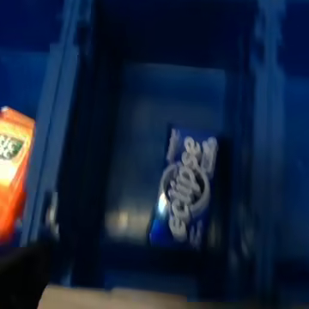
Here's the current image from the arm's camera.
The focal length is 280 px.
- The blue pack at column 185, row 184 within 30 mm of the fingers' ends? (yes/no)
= no
